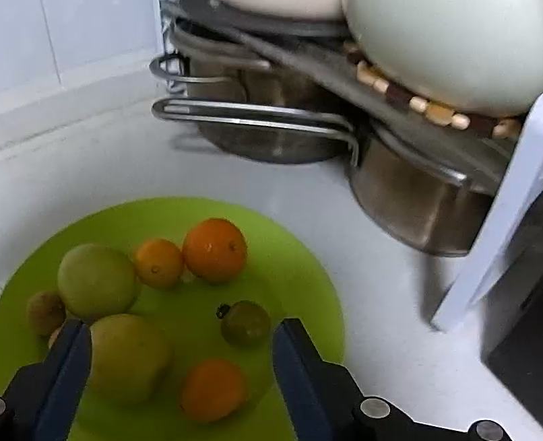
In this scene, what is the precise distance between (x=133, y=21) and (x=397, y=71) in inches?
13.16

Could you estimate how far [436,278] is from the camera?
30.0cm

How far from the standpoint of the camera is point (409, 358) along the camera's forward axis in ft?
0.820

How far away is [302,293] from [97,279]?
127 millimetres

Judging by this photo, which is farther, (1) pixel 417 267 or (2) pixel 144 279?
(1) pixel 417 267

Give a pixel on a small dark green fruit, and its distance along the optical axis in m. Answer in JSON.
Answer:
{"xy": [245, 322], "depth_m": 0.231}

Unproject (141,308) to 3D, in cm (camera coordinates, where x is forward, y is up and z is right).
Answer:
(25.7, -5.8, -8.3)

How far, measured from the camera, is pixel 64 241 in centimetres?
27.5

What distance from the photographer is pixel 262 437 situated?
0.193 meters

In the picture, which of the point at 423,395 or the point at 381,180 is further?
the point at 381,180

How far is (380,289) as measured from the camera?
0.954 ft

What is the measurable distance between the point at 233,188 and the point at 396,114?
179 millimetres

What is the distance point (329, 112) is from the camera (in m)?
0.345

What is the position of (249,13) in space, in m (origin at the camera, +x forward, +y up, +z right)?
(0.317, 0.172, -0.012)

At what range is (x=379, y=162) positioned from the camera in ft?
0.995

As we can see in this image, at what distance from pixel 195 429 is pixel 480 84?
0.231 m

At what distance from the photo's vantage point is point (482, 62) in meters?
0.174

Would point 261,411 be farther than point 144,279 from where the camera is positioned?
No
